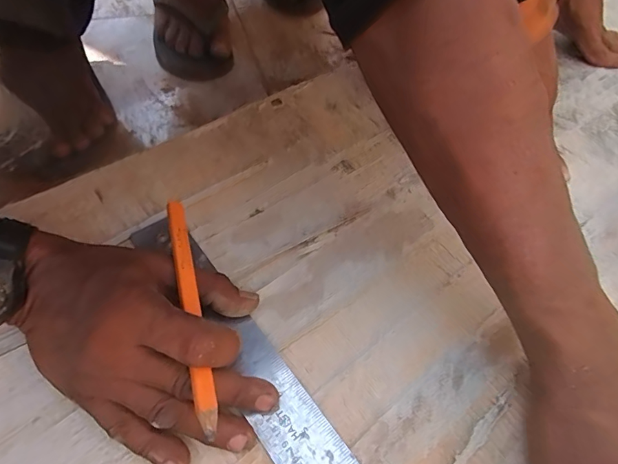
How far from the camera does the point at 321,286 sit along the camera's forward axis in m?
0.311

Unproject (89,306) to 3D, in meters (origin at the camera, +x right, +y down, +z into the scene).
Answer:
(-0.116, 0.040, 0.228)

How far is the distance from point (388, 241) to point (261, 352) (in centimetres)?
13.2

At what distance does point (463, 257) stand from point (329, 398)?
0.150 metres

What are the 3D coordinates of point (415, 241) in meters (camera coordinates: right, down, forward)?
(0.084, 0.008, 0.341)

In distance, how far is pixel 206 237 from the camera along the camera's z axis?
0.332 metres

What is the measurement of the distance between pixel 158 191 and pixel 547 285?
289 millimetres

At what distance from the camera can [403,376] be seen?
0.909 feet

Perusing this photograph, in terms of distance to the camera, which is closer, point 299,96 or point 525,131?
point 525,131

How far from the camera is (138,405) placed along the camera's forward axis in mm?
230

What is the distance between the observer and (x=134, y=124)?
498 mm

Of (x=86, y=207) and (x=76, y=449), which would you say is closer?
(x=76, y=449)

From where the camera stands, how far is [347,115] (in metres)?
0.431

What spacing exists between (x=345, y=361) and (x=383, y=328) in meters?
0.037

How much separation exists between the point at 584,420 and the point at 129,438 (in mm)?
233

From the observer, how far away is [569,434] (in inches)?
8.37

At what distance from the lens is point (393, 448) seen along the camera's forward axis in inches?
9.88

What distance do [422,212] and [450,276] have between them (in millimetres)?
61

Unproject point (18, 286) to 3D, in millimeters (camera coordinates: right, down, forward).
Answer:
(-165, 31, 243)

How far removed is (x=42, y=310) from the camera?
0.238 m

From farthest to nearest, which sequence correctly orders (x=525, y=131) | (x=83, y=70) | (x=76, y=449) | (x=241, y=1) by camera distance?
(x=241, y=1)
(x=83, y=70)
(x=76, y=449)
(x=525, y=131)

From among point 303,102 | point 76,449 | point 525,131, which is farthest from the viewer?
point 303,102

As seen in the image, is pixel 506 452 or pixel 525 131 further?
pixel 506 452
